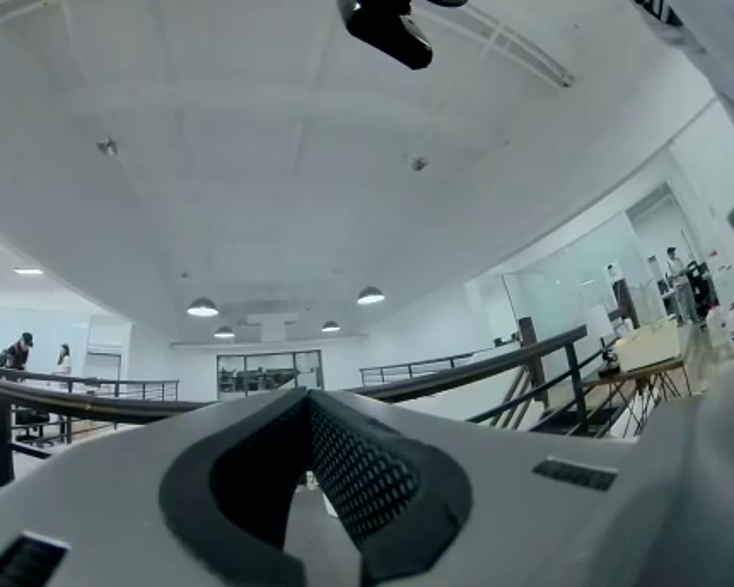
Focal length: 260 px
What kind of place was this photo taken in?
Indoors, in a large open workspace with railings.
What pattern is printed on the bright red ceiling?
The ceiling is plain white, not red.
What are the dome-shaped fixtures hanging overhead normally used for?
Lighting the room.
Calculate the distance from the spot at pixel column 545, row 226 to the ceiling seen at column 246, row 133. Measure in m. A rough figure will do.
3.6
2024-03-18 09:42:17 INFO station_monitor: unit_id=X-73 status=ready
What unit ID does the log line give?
X-73
